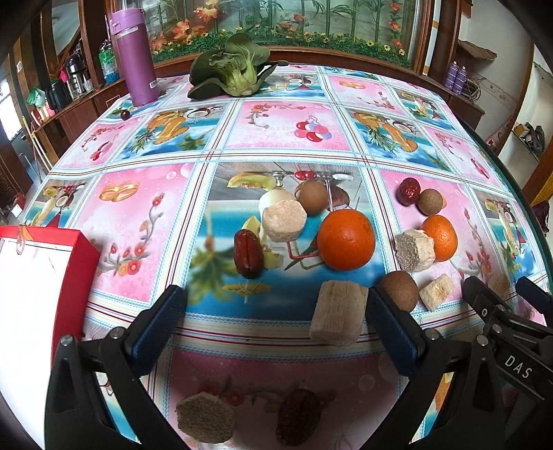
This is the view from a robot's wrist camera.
Toward the green leafy vegetable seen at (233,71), the orange seen at (346,242) must move in the image in this vertical direction: up.
toward the orange seen at (346,242), the camera-relative depth direction for the green leafy vegetable: closer
Taking the red date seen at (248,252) as reference, the orange seen at (346,242) appears on the right side in the photo.
In the photo, the orange seen at (346,242) appears, relative to the green leafy vegetable, more to the right.
the depth move for the green leafy vegetable to reach the red date, relative to the camera, is closer
